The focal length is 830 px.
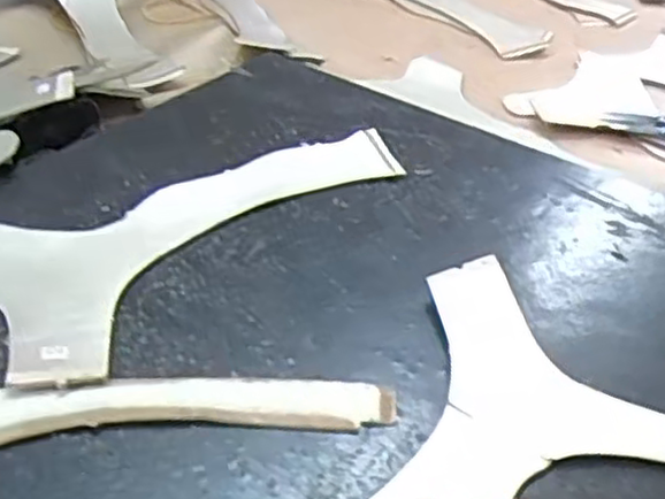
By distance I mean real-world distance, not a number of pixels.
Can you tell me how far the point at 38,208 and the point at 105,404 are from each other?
10.6 centimetres

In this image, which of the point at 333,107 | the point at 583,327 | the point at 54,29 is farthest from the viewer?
the point at 54,29

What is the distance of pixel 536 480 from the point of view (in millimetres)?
234

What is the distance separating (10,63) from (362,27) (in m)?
0.230

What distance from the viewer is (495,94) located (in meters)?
0.490

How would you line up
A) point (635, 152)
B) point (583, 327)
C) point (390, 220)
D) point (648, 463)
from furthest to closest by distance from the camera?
point (635, 152) → point (390, 220) → point (583, 327) → point (648, 463)

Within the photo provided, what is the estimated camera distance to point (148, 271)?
28.9cm

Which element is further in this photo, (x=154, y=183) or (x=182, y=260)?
(x=154, y=183)

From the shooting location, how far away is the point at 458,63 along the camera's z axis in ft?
1.700

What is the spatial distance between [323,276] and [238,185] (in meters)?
0.060

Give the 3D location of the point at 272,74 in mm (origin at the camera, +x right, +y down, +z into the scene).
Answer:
(-31, -90, 423)

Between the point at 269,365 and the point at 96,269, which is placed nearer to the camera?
the point at 269,365

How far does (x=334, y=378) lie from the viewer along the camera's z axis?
10.12 inches

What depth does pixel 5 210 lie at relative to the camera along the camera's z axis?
0.310 meters

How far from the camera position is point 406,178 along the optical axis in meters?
0.352

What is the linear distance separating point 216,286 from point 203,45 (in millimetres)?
247

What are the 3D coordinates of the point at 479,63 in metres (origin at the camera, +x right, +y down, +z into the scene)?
(0.093, -0.117, 0.518)

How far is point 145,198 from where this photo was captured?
32.2cm

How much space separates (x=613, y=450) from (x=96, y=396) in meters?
0.150

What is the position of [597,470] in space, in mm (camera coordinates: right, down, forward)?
(75, 63, 239)

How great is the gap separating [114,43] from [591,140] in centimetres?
27.3

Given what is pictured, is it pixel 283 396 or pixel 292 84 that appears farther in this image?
pixel 292 84

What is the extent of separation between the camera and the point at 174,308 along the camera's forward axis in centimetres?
27.9
